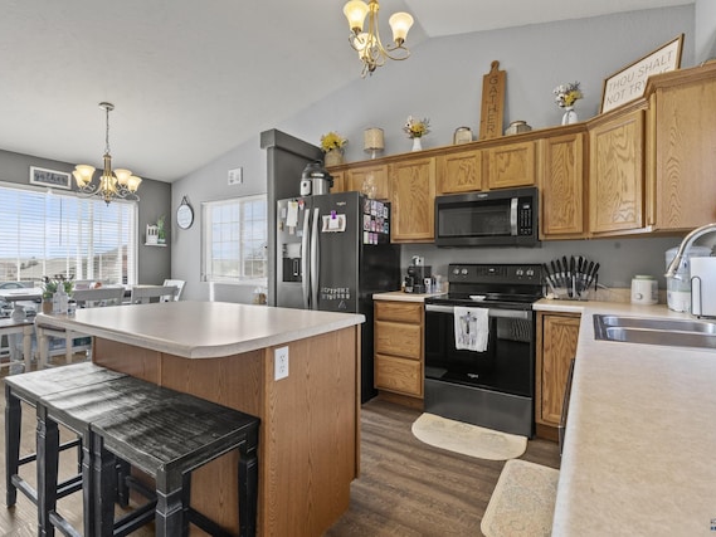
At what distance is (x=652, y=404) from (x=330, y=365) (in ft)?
3.99

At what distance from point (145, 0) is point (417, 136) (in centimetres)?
244

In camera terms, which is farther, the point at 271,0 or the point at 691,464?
the point at 271,0

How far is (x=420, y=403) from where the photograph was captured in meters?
3.22

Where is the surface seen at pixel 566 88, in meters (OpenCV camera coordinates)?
(1.63, -1.41, 3.04)

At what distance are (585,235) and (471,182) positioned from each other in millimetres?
955

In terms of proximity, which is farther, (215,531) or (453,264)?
(453,264)

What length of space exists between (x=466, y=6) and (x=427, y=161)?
1280 mm

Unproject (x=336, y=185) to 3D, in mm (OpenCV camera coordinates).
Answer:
(-225, -861, 3974)

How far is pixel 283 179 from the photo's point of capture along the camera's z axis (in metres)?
3.80

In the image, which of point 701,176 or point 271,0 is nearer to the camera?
point 701,176

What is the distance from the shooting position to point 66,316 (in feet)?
6.31

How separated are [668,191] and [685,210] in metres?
0.13

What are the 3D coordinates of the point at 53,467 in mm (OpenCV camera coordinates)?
(-1264, 825, 1559)

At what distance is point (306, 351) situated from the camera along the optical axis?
1.60 meters

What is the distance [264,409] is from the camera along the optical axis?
1417mm

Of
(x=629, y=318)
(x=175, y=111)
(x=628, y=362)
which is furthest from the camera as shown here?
(x=175, y=111)

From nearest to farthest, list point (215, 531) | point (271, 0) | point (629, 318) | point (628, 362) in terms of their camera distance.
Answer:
point (628, 362)
point (215, 531)
point (629, 318)
point (271, 0)

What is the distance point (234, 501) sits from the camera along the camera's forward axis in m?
1.54

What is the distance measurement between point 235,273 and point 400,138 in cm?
300

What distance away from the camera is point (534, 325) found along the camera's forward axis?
2.68 metres

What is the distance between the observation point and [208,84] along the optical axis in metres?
3.91

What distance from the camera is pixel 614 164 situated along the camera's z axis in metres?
2.57
